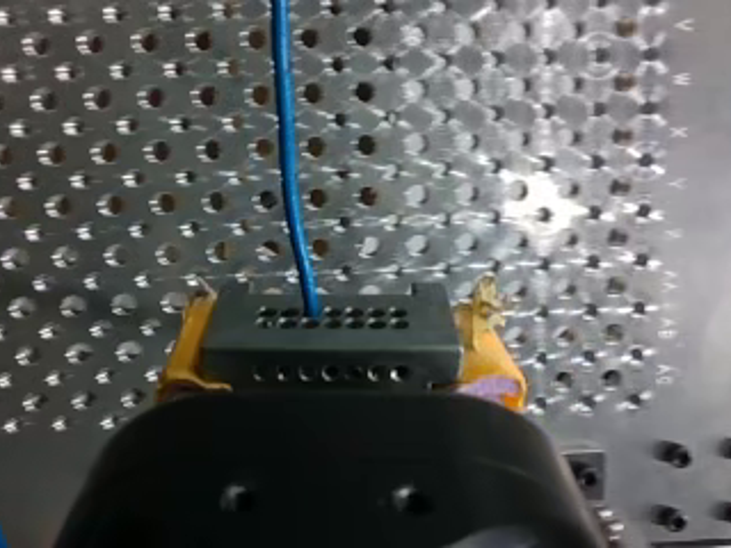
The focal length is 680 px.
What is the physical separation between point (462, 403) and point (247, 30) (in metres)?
0.207

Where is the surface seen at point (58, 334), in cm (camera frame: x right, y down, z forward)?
(-12.5, 2.5, 27.3)

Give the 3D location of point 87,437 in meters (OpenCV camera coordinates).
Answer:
(-0.116, 0.068, 0.281)

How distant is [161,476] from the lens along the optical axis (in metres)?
0.074

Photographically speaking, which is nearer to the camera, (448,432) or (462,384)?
(448,432)

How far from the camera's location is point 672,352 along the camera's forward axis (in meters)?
0.295

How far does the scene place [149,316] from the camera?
27.3 cm

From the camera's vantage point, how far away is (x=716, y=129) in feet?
0.912

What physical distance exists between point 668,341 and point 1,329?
0.275 meters

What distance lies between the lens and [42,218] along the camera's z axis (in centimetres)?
26.2

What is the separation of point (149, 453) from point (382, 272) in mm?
205

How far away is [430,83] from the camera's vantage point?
0.868 ft

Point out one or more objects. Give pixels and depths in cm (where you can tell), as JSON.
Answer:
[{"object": "perforated table", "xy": [17, 172], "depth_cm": 25.8}, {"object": "blue cable", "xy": [291, 172]}, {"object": "dark connector", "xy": [320, 323], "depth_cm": 11.6}]

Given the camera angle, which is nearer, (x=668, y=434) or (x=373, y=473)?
(x=373, y=473)

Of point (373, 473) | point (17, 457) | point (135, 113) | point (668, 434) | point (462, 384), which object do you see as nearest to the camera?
point (373, 473)

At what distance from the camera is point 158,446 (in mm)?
78

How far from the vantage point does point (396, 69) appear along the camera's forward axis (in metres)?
0.263

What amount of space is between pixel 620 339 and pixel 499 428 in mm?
227
